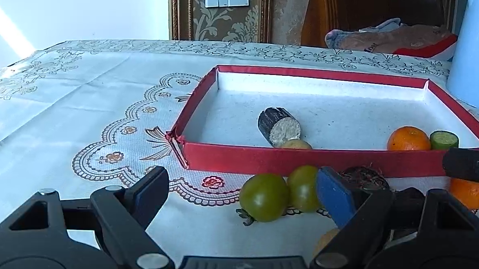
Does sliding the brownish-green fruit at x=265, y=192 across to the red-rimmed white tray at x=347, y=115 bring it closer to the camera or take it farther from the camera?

Farther

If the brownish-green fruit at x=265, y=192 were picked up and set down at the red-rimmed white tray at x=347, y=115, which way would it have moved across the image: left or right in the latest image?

Right

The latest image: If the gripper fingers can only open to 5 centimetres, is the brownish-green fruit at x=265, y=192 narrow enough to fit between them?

Yep

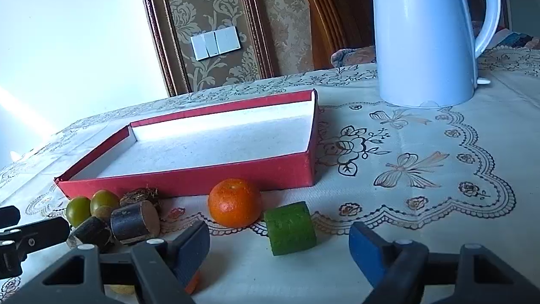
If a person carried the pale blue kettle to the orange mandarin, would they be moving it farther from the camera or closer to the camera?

Closer

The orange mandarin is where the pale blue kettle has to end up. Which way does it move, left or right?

Left

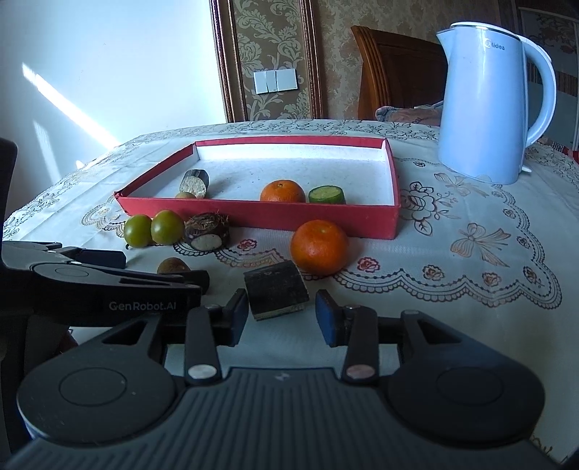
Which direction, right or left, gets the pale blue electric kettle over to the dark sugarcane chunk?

Left

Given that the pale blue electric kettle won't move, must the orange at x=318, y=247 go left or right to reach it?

Right

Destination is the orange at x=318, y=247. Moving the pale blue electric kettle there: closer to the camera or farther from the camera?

Closer

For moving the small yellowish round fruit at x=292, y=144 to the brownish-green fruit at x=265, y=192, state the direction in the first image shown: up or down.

Down

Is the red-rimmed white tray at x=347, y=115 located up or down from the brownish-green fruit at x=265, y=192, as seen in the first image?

Up

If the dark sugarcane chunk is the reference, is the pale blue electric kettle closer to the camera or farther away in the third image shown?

Farther

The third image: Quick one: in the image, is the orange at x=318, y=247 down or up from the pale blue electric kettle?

Down

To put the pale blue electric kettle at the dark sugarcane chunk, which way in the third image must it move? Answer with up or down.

Down

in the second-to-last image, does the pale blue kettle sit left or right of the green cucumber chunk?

Right

